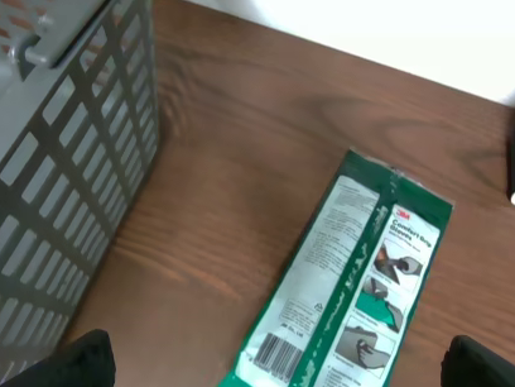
the barcode near column 277, row 358 real width: 1.4 in
the grey basket near column 8, row 230 or the barcode near column 277, row 358 in front: The grey basket
the long green packet near column 313, row 366 z distance from camera: 14.4 in
